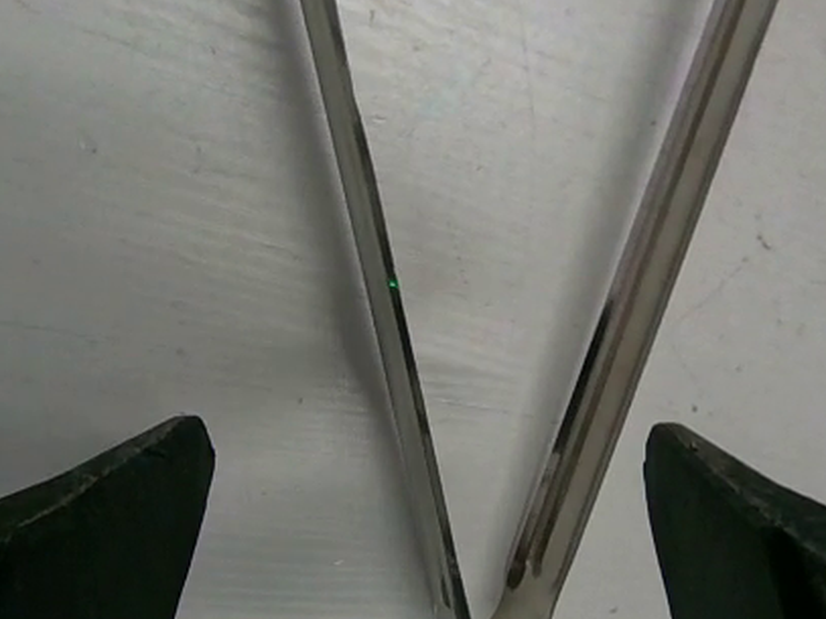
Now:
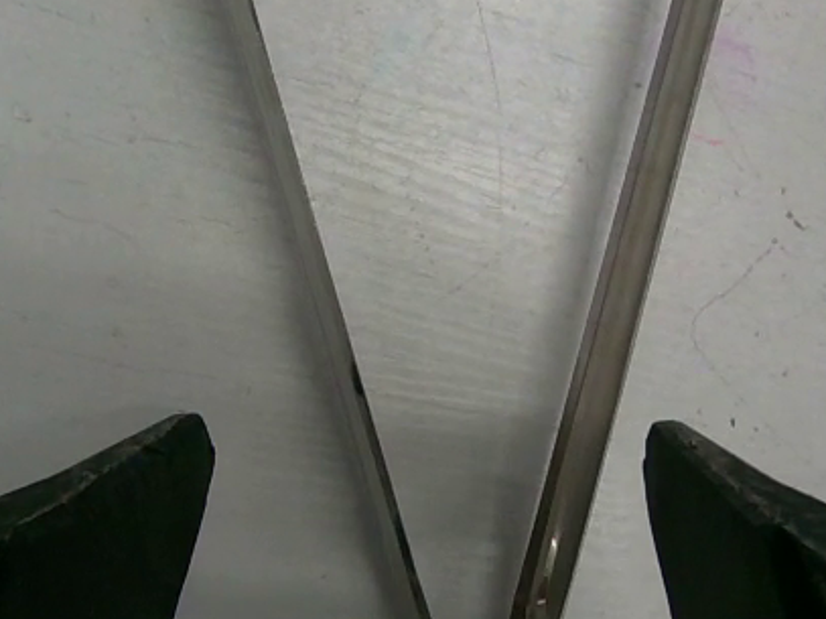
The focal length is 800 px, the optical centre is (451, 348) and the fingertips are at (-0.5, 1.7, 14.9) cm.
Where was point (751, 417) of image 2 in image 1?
[709, 404]
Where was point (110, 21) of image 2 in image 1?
[176, 51]
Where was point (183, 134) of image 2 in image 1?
[246, 166]
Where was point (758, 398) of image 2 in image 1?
[715, 389]
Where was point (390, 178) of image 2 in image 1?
[434, 208]
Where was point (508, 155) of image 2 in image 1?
[538, 187]
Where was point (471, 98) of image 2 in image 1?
[511, 134]
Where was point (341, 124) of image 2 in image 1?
[393, 156]
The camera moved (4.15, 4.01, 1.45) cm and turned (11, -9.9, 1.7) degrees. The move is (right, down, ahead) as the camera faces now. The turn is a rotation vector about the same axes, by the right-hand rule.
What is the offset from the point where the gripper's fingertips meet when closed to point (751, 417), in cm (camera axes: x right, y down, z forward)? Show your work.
Match in image 1: (709, 404)
Lens distortion: small
With the camera's turn undone = (709, 404) rotated by (-11, 9.9, -1.7) degrees = (889, 563)
Disparity in y = 563 - 417 = 146 px
Pixels from centre = 563 - 348 = 215 px
Depth = (focal length * move down - pixels from centre * move ahead) / disparity = (800 * 4.01 - 215 * 1.45) / 146 = (3208 - 311.75) / 146 = 2896.25 / 146 = 19.8 cm
Right of the camera = (x - centre x) * depth / focal length = (751 - 451) * 19.8 / 800 = 7.4 cm
Down from the camera = (y - centre y) * depth / focal length = (417 - 348) * 19.8 / 800 = 1.7 cm
From the fingertips = (right, down, depth) - fingertips = (7.4, 1.7, 19.8) - (-0.5, 1.7, 14.9) = (7.9, 0.0, 4.9) cm
Between the fingers? no
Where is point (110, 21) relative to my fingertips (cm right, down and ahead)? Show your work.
Match in image 1: (176, 51)
Lens distortion: small
With the camera's turn undone = (176, 51) rotated by (-11, 9.9, -1.7) degrees = (327, 230)
Disparity in x = 327 - 110 = 217 px
Pixels from centre = 327 - 451 = -124 px
Depth = (focal length * move right - pixels from centre * move ahead) / disparity = (800 * 4.15 - (-124) * 1.45) / 217 = (3320 - (-179.8)) / 217 = 3499.8 / 217 = 16.1 cm
Right of the camera = (x - centre x) * depth / focal length = (110 - 451) * 16.1 / 800 = -6.9 cm
Down from the camera = (y - centre y) * depth / focal length = (21 - 348) * 16.1 / 800 = -6.6 cm
From the fingertips = (right, down, depth) - fingertips = (-6.9, -6.6, 16.1) - (-0.5, 1.7, 14.9) = (-6.4, -8.3, 1.2) cm
Between the fingers? no
